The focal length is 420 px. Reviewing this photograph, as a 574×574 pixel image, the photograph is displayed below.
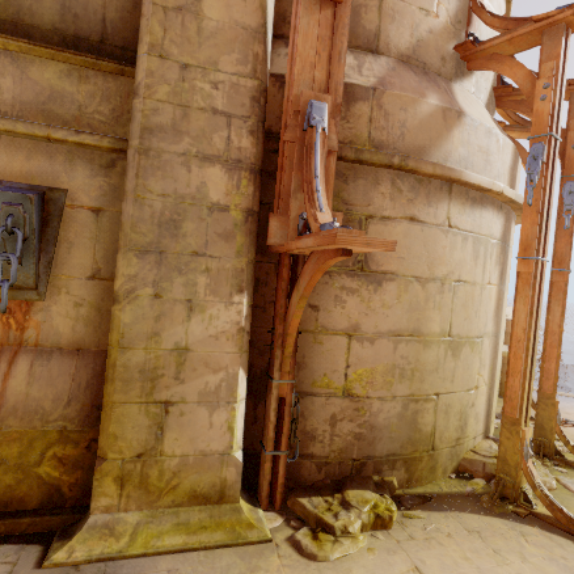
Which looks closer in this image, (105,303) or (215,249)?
(215,249)

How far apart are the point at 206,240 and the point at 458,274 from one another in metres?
2.70

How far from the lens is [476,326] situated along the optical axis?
471 cm

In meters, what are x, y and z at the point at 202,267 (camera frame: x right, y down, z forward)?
(-0.69, -0.16, 3.54)

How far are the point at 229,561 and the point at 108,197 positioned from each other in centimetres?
309

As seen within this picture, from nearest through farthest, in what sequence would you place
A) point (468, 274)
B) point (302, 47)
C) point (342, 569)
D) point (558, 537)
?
point (342, 569) → point (302, 47) → point (558, 537) → point (468, 274)

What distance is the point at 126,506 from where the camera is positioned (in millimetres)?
3290

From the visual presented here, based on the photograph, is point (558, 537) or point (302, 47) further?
point (558, 537)

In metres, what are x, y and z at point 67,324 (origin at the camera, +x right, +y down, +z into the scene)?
(-1.88, 0.32, 3.76)

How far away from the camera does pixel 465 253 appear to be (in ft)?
14.8

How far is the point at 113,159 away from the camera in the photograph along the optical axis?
3.78m

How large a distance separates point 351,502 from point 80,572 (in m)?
2.09

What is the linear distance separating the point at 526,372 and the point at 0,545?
183 inches

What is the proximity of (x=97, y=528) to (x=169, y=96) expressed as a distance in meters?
3.40

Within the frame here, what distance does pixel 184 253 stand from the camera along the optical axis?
3.51m

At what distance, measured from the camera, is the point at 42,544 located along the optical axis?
319 centimetres

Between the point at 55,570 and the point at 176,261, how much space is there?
2.27m

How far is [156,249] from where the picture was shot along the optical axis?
3453mm

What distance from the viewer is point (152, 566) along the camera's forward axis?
301cm

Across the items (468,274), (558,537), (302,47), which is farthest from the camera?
(468,274)

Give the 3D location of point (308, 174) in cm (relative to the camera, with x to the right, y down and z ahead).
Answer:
(18, -87, 326)

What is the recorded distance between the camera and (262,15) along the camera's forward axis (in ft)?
12.4
